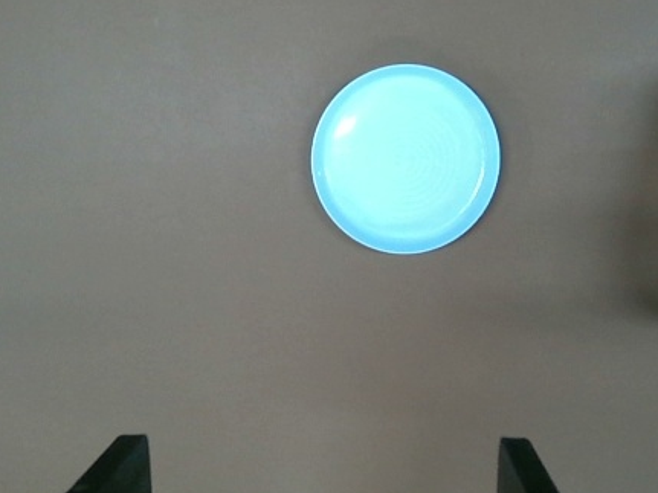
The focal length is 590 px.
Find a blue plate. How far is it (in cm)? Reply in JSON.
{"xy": [405, 148], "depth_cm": 59.2}
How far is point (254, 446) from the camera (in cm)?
66.7
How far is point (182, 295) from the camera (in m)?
0.645
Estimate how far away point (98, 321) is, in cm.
65.9
